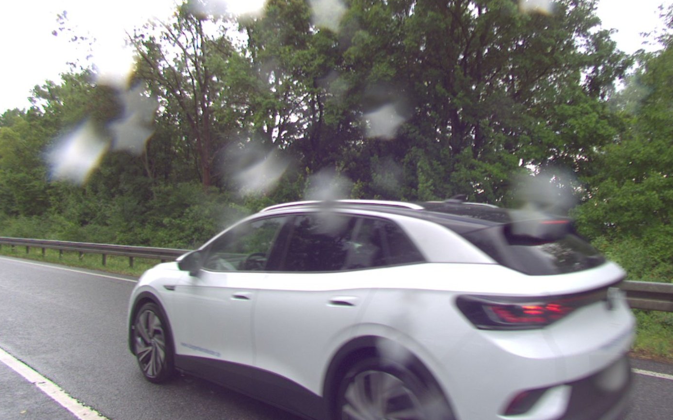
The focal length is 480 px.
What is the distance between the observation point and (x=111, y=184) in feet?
82.8

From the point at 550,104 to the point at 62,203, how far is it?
29.8 m

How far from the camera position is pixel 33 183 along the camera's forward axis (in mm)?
34231

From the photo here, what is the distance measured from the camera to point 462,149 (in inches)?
458

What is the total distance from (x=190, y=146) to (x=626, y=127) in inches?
767

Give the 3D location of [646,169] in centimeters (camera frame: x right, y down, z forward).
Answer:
(618, -79, 924)

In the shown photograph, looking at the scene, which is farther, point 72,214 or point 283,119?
point 72,214

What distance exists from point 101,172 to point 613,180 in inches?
915

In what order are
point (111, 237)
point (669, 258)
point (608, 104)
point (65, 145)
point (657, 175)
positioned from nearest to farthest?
point (669, 258) → point (657, 175) → point (608, 104) → point (111, 237) → point (65, 145)

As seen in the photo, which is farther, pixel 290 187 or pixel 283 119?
pixel 290 187

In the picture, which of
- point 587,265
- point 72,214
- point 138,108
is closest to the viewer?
point 587,265

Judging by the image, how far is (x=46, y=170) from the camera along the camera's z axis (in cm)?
3182

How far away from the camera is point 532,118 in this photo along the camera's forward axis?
1134 cm

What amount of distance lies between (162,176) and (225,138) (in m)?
6.89

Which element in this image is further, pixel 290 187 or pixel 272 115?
pixel 290 187

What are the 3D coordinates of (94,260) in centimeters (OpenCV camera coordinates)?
(-938, 191, 1929)

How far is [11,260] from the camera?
67.7 feet

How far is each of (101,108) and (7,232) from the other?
43.5ft

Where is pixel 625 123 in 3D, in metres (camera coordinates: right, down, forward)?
(7.58, -2.21, 12.20)

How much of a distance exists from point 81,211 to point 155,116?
702 centimetres

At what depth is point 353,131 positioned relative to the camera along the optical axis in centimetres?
1557

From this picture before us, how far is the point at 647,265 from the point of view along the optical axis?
1851mm

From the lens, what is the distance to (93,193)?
2633 cm
